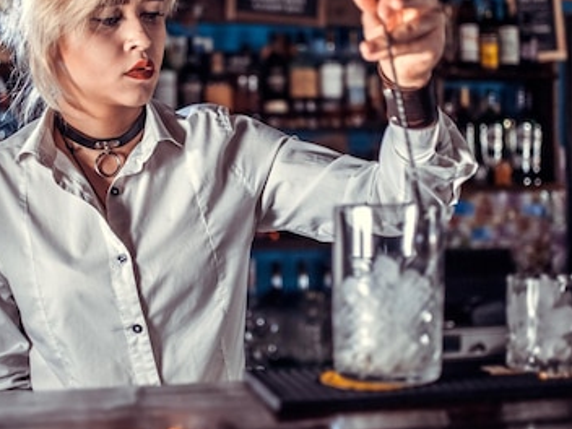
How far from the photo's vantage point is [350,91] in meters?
4.11

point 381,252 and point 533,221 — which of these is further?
point 533,221

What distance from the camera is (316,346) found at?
400 cm

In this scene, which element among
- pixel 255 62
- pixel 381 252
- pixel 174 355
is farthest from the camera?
pixel 255 62

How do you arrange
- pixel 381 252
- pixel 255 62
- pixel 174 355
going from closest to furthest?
pixel 381 252 < pixel 174 355 < pixel 255 62

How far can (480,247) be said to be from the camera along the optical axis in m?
4.45

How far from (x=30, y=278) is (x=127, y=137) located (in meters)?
0.30

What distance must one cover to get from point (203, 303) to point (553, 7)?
3434mm

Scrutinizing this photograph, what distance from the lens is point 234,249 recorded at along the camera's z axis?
1.65m

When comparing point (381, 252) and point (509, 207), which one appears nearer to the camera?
point (381, 252)

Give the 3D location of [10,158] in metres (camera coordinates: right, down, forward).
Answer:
(-0.48, -0.10, 1.60)

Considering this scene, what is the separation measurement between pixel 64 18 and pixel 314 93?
8.48ft

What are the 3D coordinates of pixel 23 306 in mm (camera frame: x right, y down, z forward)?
(-441, 154, 1545)

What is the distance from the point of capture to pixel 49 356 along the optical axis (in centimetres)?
154

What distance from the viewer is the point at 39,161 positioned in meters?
1.54

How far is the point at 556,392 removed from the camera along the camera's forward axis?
1.07 m

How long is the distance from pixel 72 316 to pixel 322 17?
2973 mm

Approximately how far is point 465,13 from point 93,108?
315cm

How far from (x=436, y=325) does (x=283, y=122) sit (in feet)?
9.78

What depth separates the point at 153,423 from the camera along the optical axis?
37.0 inches

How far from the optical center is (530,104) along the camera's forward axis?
4528 millimetres

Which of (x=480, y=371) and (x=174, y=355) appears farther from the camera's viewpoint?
(x=174, y=355)

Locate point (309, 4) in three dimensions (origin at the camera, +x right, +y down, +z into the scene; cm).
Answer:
(11, -96, 421)
